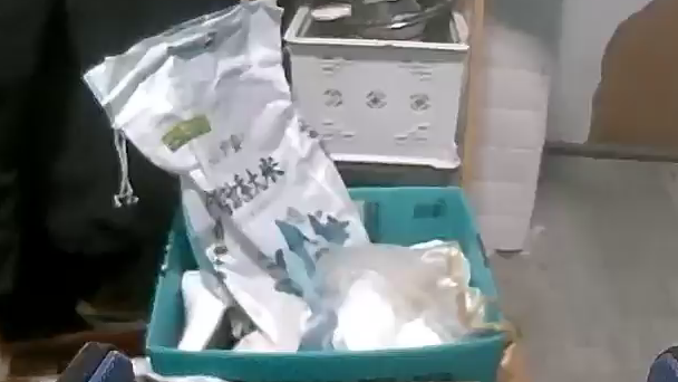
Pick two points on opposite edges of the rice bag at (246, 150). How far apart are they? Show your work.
Physical size ≈ 27.9 cm
Endpoints: (172, 29), (316, 265)
Apparent size = √((316 - 172)² + (265 - 29)²) = 276 px
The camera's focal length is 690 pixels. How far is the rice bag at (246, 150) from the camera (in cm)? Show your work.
Depth = focal length · physical size / apparent size = 690 · 27.9 / 276 = 69.8 cm
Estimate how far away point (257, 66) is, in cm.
72.1
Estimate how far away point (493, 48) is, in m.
1.156
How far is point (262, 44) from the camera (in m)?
0.720
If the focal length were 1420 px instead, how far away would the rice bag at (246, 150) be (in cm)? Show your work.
Depth = focal length · physical size / apparent size = 1420 · 27.9 / 276 = 143.5 cm
